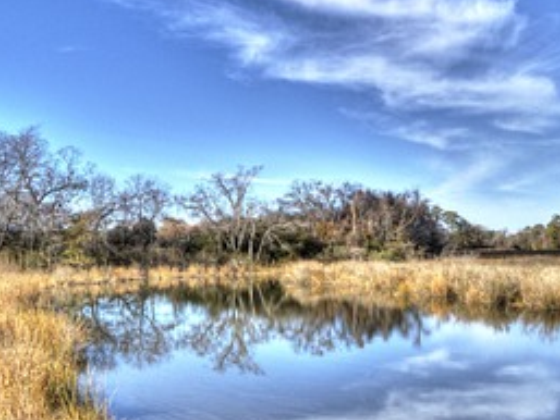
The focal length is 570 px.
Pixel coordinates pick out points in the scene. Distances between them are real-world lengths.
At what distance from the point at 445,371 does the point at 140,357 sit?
5239mm

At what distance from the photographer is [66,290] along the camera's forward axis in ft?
57.4

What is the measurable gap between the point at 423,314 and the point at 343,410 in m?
10.5

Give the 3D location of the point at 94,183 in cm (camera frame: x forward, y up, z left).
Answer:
(4248, 190, 1437)

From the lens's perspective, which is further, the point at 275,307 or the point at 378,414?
the point at 275,307

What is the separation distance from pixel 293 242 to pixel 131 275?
615 inches

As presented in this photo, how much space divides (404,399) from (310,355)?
10.6 feet

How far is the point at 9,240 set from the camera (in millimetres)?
27278

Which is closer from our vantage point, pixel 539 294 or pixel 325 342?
pixel 325 342

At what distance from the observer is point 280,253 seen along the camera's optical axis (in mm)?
42062

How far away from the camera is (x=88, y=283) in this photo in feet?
79.1

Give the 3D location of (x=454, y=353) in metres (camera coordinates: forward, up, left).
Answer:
(11.03, -2.75, -3.16)

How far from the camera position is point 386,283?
23.0 metres

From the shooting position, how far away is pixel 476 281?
1933cm

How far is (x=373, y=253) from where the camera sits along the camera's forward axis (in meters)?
37.0

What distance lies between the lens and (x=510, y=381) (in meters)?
8.78

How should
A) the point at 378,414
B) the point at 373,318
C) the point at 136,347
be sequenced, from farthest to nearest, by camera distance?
the point at 373,318 > the point at 136,347 > the point at 378,414

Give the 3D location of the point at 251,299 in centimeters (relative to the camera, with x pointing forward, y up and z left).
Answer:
(2189, -355, 119)

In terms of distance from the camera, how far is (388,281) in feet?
75.5

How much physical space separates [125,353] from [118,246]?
1058 inches

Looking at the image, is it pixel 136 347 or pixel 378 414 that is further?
pixel 136 347

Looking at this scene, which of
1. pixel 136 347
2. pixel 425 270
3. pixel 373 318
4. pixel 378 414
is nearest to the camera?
pixel 378 414

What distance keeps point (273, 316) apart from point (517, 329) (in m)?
6.23
